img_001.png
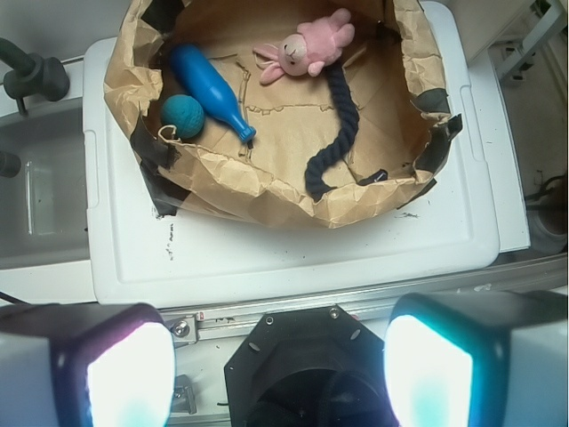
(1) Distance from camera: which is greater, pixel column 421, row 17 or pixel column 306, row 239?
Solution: Pixel column 306, row 239.
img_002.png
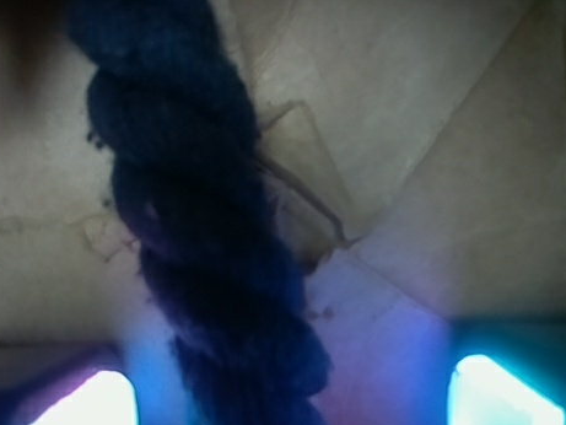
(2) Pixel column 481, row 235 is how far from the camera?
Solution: Roughly 3.0in.
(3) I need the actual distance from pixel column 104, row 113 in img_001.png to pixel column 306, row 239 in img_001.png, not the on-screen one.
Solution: Roughly 10.3in.
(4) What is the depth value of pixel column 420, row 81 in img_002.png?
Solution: Roughly 3.0in.
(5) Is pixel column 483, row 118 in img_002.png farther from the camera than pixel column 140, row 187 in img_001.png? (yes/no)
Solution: No.
